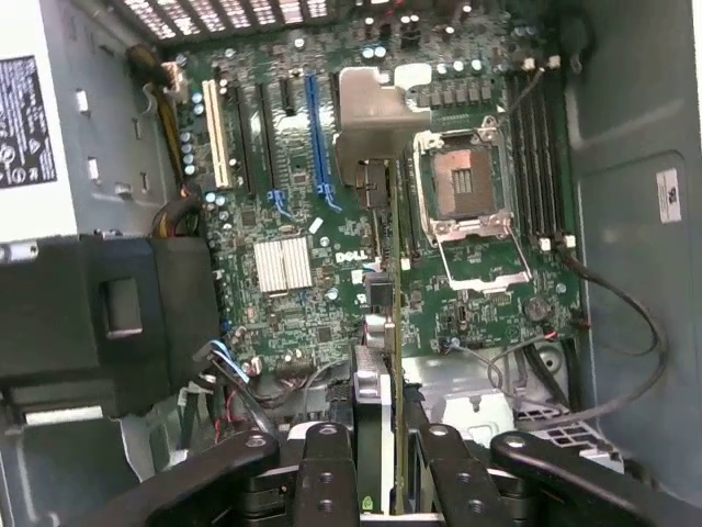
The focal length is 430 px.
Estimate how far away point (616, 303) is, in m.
0.317
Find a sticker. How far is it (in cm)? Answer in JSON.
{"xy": [25, 145], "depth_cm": 22.1}
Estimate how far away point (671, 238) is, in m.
0.255
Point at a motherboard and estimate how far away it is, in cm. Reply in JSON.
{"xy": [301, 231], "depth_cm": 36.5}
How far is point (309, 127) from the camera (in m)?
0.359
